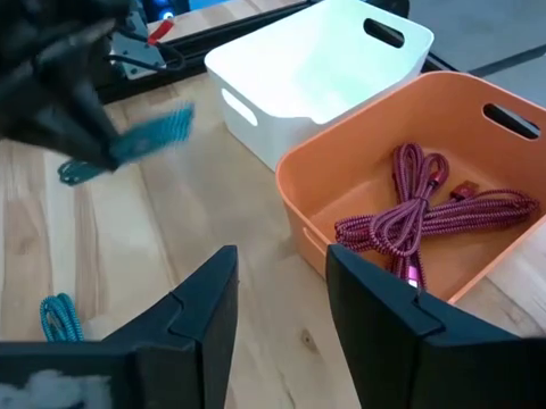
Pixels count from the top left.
### How far in the gripper's pointing direction does the orange bin at (439,170) lie beyond the fingertips?
[A] 0.220 m
[B] 0.455 m
[C] 0.940 m
[A]

### Give the horizontal offset in the image from the fingertips to the orange bin at (439,170).
[A] 0.152 m left
[B] 0.152 m right
[B]

